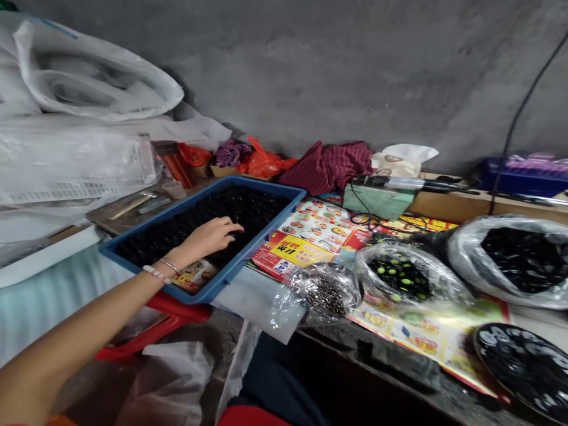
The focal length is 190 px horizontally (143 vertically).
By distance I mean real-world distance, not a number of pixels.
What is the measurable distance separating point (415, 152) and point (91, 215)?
104.3cm

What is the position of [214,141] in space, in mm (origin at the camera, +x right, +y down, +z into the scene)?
(-336, -452, 862)

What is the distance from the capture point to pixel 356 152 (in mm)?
497

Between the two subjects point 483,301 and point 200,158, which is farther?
point 200,158

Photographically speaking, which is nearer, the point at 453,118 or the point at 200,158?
the point at 453,118

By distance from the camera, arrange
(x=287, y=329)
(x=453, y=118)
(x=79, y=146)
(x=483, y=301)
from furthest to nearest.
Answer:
(x=79, y=146) > (x=453, y=118) > (x=483, y=301) > (x=287, y=329)

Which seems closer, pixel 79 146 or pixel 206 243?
pixel 206 243

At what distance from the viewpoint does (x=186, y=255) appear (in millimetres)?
302

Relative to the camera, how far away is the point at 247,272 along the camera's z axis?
0.390m

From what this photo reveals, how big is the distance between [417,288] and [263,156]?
615 mm

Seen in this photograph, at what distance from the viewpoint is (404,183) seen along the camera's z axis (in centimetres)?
46.4

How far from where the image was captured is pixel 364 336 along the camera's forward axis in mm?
290

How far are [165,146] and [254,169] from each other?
0.288m

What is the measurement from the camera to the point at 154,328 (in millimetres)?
716

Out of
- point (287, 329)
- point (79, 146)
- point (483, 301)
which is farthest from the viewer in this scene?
point (79, 146)

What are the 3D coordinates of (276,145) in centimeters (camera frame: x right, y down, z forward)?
(-3.1, -35.1, 72.5)

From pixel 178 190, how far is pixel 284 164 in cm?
39.2

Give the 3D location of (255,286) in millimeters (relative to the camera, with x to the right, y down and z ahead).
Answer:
(-58, 187, 360)

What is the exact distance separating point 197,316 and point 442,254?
93.4 centimetres

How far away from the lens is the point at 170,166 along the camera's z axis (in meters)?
0.627

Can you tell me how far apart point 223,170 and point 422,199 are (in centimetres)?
65.3

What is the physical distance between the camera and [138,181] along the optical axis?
0.781 metres

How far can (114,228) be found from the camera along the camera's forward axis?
1.747ft
